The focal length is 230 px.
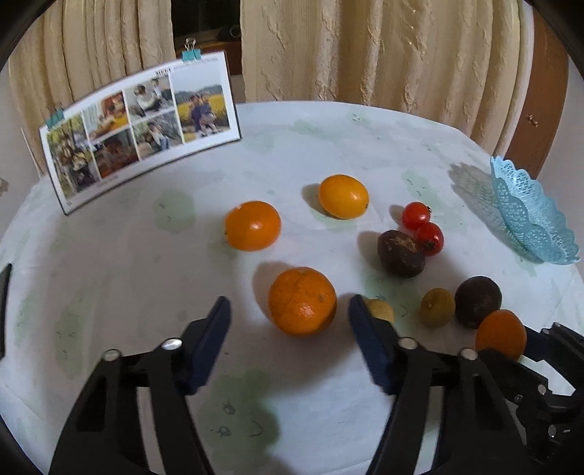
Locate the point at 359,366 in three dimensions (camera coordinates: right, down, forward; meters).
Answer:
(0.042, 0.075, 0.115)

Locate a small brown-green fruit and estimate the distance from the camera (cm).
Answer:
(437, 307), 11.7 cm

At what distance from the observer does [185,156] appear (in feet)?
0.884

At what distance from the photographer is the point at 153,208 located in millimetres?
203

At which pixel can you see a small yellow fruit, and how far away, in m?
(381, 310), 0.119 m

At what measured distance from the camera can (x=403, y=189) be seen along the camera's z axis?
9.02 inches

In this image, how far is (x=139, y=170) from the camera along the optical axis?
0.243 m

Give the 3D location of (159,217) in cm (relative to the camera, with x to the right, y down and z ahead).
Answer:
(-12.8, -2.3, 19.3)

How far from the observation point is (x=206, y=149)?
28.1 cm

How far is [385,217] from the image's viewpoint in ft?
0.649

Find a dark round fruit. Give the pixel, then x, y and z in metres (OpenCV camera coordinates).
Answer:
(477, 302), at (0.135, 0.044, 0.114)

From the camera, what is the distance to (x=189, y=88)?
226mm

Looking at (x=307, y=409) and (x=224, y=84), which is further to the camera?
(x=224, y=84)

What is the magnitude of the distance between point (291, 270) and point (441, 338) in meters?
0.119

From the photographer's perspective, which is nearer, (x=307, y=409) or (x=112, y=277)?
(x=307, y=409)

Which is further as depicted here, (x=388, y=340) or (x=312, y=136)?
(x=312, y=136)

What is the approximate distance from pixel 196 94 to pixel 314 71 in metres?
0.365

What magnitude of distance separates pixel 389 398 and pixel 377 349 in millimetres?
61

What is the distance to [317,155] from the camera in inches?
10.59

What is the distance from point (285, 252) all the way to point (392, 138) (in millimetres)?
299
